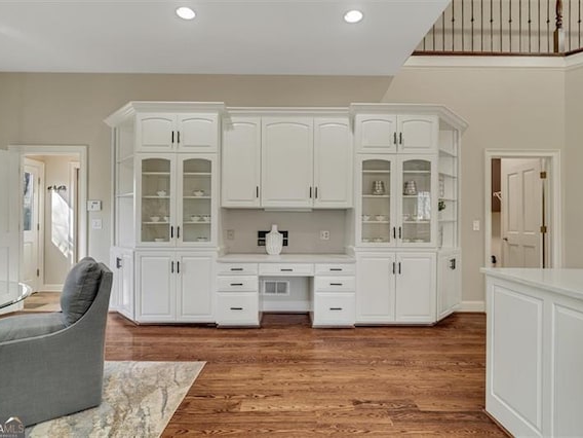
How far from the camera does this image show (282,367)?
273 centimetres

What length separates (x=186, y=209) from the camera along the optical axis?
382 centimetres

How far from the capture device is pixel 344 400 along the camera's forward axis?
2248 mm

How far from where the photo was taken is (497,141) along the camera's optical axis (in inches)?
173

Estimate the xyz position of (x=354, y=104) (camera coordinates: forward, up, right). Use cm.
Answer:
(372, 128, 71)

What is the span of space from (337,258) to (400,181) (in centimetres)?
114

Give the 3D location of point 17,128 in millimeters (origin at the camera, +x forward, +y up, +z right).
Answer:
(4279, 1177, -3546)

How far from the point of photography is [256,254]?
4.13 metres

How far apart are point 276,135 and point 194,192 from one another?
46.0 inches

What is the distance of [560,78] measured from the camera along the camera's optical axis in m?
4.40

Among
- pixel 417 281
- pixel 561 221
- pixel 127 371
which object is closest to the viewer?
pixel 127 371

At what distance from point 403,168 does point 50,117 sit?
4.50 meters

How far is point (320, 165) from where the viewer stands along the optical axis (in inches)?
154

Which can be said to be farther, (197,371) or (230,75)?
(230,75)

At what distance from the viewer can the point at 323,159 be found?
153 inches

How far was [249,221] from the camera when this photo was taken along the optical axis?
4.25 metres

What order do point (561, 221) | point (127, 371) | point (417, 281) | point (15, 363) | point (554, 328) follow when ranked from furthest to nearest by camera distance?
1. point (561, 221)
2. point (417, 281)
3. point (127, 371)
4. point (15, 363)
5. point (554, 328)

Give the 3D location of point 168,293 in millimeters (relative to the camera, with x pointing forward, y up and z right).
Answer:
(3689, -830, -1367)

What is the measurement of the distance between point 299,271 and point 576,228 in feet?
12.1

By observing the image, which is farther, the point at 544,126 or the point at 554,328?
the point at 544,126

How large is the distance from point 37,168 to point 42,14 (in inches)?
115

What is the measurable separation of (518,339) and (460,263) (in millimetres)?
2602

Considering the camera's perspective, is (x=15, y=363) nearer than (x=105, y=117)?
Yes
